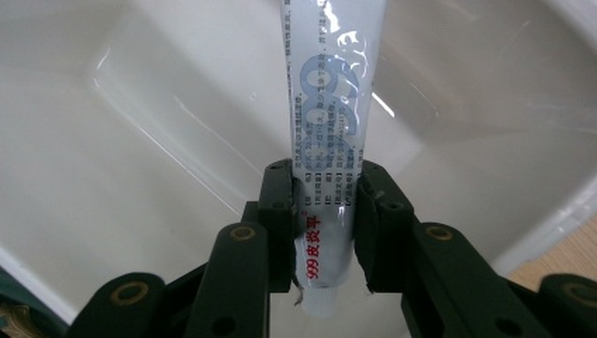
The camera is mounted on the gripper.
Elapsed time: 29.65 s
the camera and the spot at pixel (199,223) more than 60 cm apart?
No

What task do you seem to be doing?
Picking or placing a tube

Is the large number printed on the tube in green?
No, the large number on the tube is blue.

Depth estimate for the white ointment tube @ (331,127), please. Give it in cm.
8.5 cm

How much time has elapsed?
29.65 s have elapsed.

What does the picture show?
A black gripper is holding a white ointment tube with Chinese text on it, above a white bin or tray.

